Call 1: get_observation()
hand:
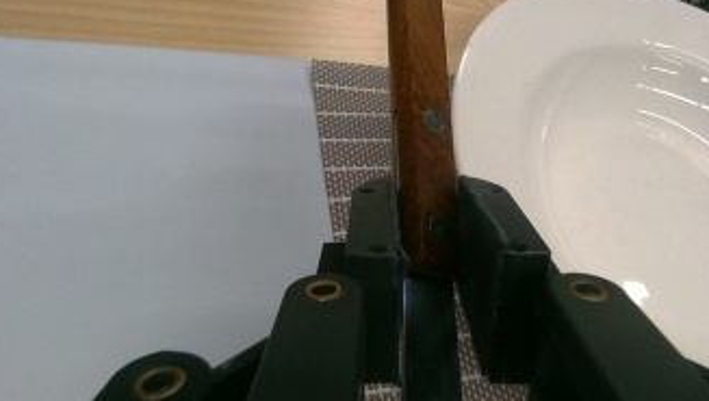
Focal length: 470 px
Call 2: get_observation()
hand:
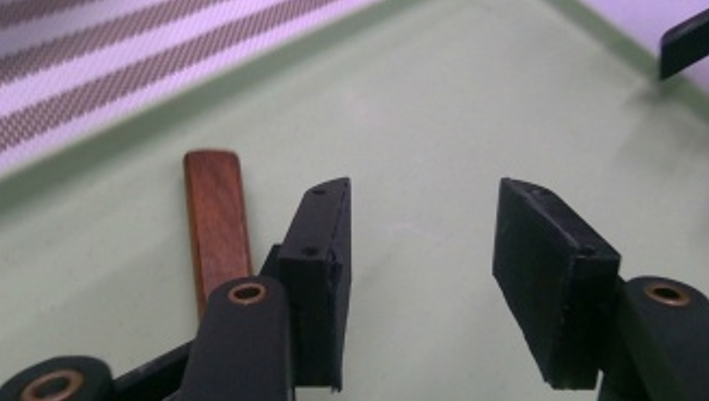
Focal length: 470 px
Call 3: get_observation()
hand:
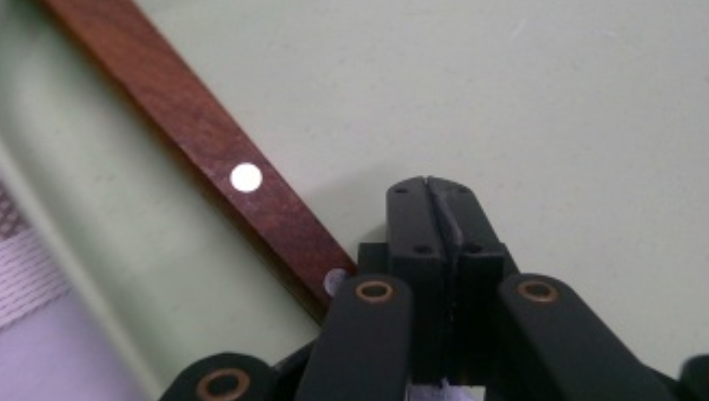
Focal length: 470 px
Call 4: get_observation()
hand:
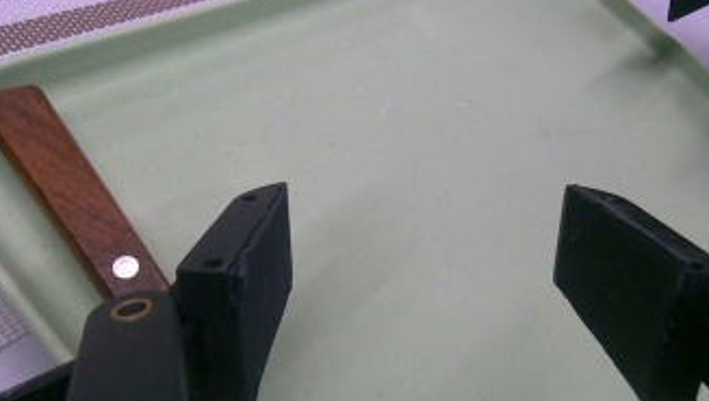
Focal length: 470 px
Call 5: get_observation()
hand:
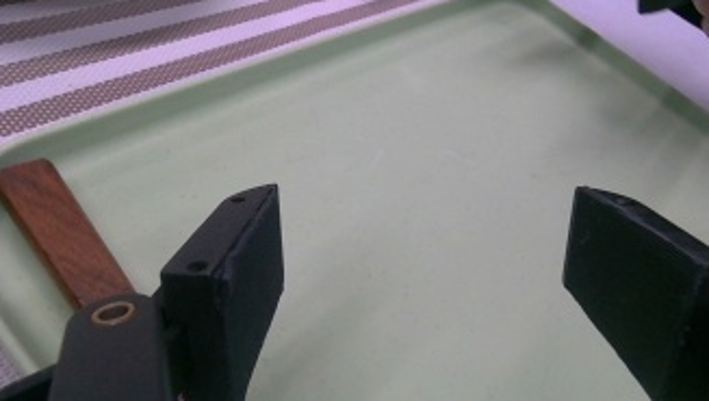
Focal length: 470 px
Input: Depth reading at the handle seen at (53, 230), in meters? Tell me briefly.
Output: That's 0.134 m.
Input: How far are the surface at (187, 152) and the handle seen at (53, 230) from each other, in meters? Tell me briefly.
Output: About 0.056 m.
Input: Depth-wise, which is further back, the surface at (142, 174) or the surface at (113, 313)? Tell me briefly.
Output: Probably the surface at (142, 174).
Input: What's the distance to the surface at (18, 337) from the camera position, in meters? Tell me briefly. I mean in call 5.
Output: About 0.123 m from the camera.
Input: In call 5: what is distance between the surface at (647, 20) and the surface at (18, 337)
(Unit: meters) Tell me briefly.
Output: That's roughly 0.520 m.
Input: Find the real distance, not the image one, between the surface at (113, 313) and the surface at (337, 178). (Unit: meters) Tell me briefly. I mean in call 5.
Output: That's roughly 0.126 m.
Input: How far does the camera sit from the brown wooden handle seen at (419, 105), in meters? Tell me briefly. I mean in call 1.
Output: Looks like 0.104 m.
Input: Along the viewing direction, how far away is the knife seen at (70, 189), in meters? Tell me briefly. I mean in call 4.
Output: Roughly 0.123 m from the viewpoint.
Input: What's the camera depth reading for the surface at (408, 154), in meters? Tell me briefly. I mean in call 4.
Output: The camera is 0.186 m from the surface at (408, 154).
